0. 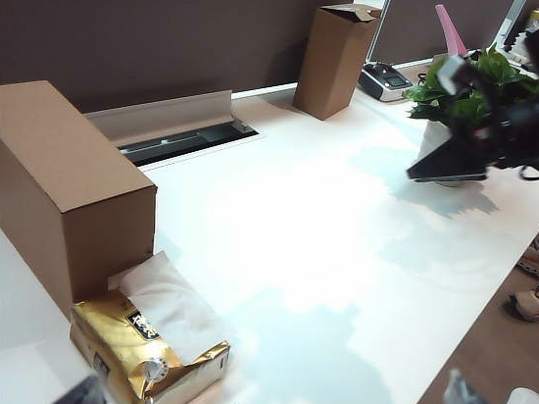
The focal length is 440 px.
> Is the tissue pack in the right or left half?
Left
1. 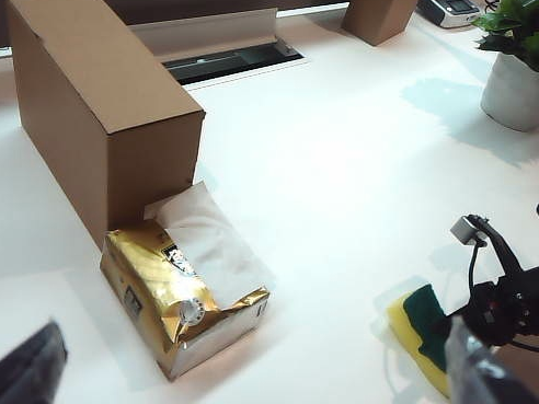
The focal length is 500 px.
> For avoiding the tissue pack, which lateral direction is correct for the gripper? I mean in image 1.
Right
